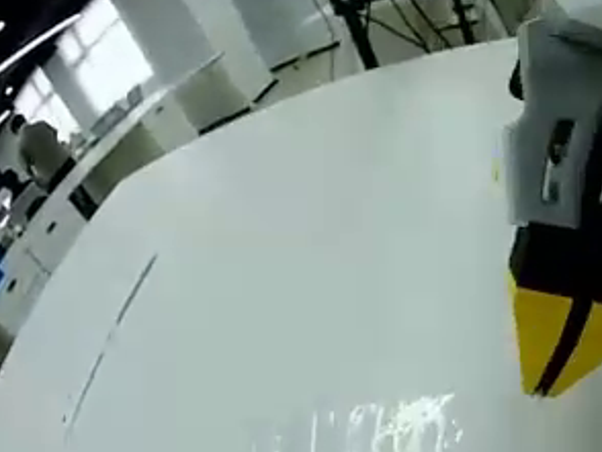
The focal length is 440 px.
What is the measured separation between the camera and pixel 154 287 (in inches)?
22.45

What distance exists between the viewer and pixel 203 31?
13.637 feet

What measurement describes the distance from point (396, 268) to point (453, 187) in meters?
0.106

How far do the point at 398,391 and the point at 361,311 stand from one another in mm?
82

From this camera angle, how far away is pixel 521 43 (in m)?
0.113

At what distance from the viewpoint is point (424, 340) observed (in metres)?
0.272

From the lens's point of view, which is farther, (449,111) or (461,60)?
(461,60)

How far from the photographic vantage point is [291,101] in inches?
35.10

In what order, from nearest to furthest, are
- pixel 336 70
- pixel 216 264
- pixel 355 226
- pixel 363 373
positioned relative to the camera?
pixel 363 373, pixel 355 226, pixel 216 264, pixel 336 70

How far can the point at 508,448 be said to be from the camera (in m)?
0.186

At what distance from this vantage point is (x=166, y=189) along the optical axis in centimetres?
89.1

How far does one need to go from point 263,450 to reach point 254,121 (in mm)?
743

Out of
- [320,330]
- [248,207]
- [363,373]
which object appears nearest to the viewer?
[363,373]

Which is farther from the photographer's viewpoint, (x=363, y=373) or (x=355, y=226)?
(x=355, y=226)

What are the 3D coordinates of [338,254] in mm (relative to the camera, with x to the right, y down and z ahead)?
(35, 26, 394)

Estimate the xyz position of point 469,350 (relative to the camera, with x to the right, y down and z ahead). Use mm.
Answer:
(104, 77, 247)

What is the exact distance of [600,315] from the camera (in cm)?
12.2

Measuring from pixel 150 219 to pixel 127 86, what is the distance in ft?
16.015

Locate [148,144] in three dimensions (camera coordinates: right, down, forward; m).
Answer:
(-1.199, -0.662, 3.169)

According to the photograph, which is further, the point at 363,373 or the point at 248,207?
the point at 248,207

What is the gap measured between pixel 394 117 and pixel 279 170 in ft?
0.567

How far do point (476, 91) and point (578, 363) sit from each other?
481mm

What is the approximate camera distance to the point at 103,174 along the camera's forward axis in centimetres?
345.4
